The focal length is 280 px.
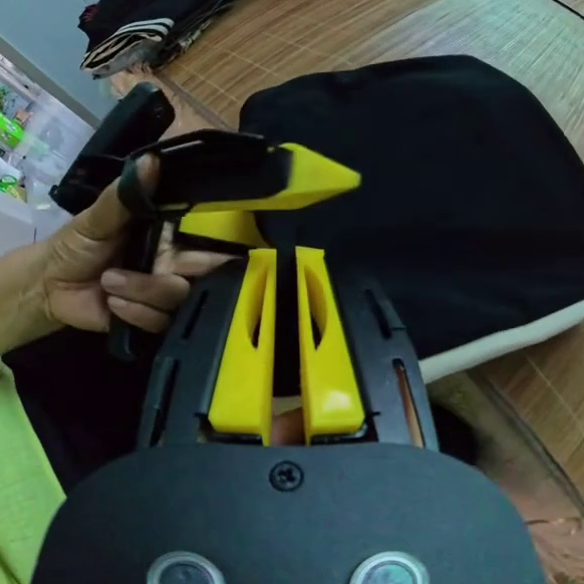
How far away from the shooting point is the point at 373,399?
6.7 centimetres

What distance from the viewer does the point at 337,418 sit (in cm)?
6.4

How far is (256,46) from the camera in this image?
34.8 centimetres

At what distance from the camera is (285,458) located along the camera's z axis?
0.168ft

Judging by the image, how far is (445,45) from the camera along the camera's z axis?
254 millimetres

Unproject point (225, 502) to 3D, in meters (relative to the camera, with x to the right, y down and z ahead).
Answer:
(-0.013, 0.040, 0.044)

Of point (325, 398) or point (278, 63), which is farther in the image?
point (278, 63)

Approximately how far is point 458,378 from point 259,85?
420mm

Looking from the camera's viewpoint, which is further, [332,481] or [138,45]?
[138,45]

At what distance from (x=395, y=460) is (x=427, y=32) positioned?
49.3 cm

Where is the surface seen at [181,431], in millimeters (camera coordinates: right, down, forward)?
(-26, 34, 60)

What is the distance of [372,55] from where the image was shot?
0.282 metres

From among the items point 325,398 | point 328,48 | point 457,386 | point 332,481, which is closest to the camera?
point 332,481

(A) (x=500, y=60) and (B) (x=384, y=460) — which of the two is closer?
(B) (x=384, y=460)

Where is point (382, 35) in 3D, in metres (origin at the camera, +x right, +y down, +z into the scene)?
(0.132, -0.366, 0.284)

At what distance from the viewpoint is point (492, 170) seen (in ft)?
0.637

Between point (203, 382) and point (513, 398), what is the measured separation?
0.237 metres

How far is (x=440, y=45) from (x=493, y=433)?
46.6 centimetres

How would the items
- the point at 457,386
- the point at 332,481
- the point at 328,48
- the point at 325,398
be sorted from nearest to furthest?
the point at 332,481 → the point at 325,398 → the point at 457,386 → the point at 328,48

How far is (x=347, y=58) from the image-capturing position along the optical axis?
0.291 meters

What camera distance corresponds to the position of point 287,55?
0.323 metres

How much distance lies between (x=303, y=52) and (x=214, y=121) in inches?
6.74

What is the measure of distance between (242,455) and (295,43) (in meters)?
0.495
